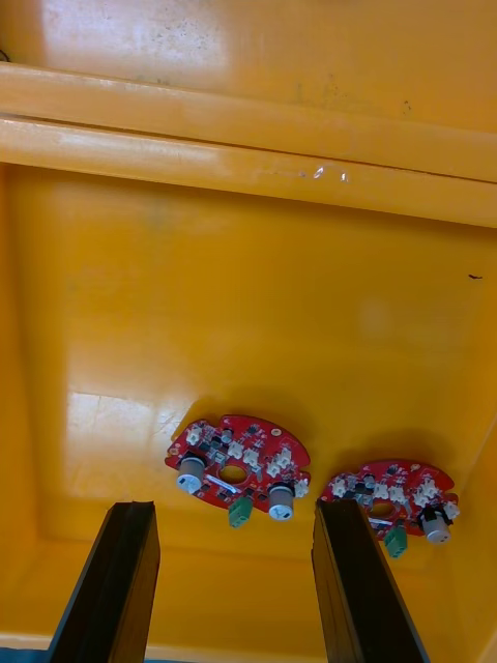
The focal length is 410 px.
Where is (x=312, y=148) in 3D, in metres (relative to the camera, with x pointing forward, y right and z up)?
(0.140, 0.025, 0.060)

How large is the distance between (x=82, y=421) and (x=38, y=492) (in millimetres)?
75

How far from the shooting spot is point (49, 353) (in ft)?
0.81

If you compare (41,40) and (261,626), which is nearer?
(41,40)

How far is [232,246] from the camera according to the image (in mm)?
219

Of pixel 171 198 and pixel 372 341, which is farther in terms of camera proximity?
pixel 372 341

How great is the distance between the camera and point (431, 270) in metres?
0.22

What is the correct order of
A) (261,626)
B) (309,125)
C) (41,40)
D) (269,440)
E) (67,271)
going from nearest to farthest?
(309,125) < (41,40) < (67,271) < (269,440) < (261,626)

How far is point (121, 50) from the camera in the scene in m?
0.18

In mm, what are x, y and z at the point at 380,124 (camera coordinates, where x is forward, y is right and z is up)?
(137, 48, 67)

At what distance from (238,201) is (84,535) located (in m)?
0.27

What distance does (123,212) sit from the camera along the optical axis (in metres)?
0.21

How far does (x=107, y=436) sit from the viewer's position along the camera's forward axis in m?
0.27

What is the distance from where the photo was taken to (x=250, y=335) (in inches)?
9.46

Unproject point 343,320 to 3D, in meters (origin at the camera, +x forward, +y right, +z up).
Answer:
(0.236, 0.061, 0.000)

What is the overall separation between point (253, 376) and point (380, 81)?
0.556 feet

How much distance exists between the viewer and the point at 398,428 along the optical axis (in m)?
0.27

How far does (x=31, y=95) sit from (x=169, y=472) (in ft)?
0.77

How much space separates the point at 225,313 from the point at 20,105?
0.14 m

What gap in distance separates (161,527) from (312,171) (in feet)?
0.91

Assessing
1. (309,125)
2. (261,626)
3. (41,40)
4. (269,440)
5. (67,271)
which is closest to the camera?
(309,125)

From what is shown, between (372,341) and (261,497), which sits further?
(261,497)

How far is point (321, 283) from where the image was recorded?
227mm
